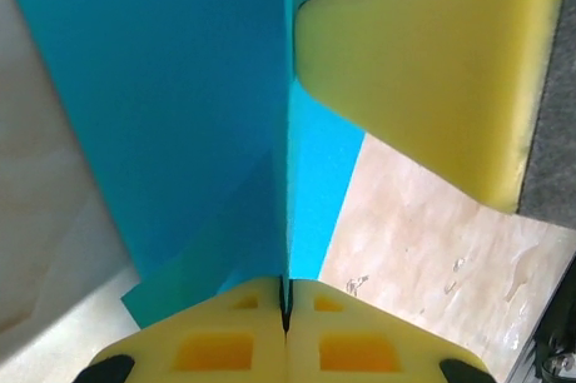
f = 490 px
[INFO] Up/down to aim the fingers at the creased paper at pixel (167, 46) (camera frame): Up.
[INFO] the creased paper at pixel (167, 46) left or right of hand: Left.
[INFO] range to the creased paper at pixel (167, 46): 9.1 centimetres.
